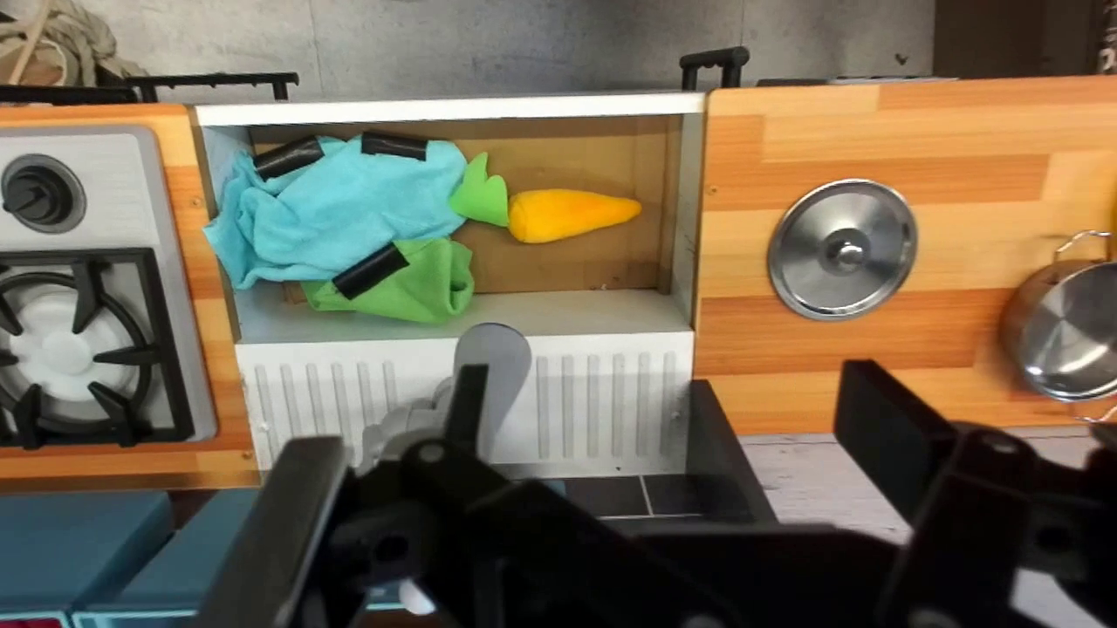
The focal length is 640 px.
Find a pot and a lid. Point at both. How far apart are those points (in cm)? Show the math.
Pot: pixel (1078, 332), depth ≈ 44.3 cm
Lid: pixel (841, 252), depth ≈ 43.8 cm
Difference in the image plane ≈ 17.4 cm
Depth difference = 44.3 − 43.8 = 0.5 cm
Total distance = √(difference in the image plane² + depth difference²) = √(17.4² + 0.5²) = 17.4 cm
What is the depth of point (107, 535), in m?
0.42
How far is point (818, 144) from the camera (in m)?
0.41
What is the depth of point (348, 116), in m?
0.41
